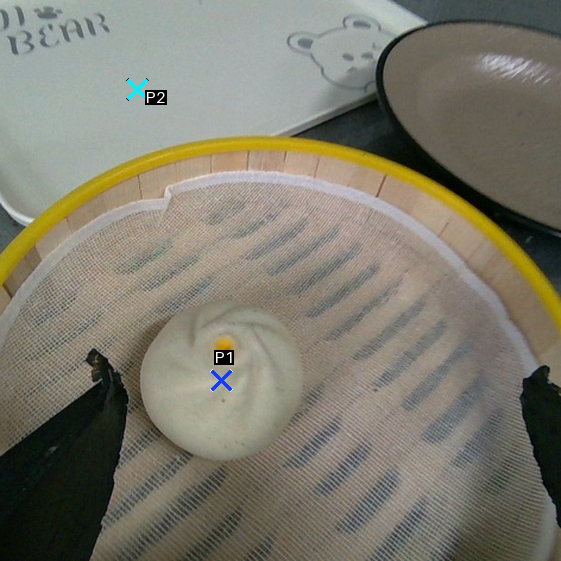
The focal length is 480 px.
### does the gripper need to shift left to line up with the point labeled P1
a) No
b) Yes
b

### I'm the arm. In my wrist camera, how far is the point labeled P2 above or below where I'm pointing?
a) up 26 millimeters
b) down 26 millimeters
a

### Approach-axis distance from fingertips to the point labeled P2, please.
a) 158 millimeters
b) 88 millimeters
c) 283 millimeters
c

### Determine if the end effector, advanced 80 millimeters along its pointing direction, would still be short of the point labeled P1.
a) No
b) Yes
a

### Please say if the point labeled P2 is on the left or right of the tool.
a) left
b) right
a

